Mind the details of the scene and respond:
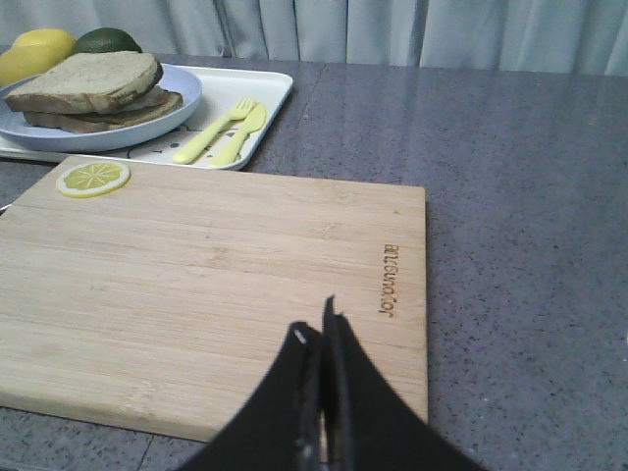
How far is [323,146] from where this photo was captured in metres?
0.506

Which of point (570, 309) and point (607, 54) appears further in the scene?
point (607, 54)

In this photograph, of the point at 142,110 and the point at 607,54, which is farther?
the point at 607,54

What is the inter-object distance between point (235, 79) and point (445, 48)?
0.300m

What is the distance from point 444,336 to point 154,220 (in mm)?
227

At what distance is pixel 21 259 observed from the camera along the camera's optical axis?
335 mm

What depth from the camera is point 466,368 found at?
27.9 cm

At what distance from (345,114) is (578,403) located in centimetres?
39.9

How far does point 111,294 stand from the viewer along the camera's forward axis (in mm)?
307

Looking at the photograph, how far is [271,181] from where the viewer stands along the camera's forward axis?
416 millimetres

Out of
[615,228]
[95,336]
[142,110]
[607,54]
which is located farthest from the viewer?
[607,54]

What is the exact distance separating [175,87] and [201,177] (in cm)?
24.4

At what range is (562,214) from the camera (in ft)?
1.329

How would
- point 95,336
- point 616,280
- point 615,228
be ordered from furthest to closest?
point 615,228 → point 616,280 → point 95,336

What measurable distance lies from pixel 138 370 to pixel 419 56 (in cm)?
60.4

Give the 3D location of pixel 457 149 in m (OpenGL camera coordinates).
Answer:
(0.152, 0.077, -0.501)

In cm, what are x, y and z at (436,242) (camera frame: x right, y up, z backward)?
(9.7, -1.4, -37.3)

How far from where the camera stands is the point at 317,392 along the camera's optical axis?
0.288 ft

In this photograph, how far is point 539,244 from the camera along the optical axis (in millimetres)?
372

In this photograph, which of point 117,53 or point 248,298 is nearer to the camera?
point 248,298

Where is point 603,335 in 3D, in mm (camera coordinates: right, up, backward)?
(180, -68, -299)

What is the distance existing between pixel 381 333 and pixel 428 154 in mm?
263

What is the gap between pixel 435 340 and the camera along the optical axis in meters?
0.296
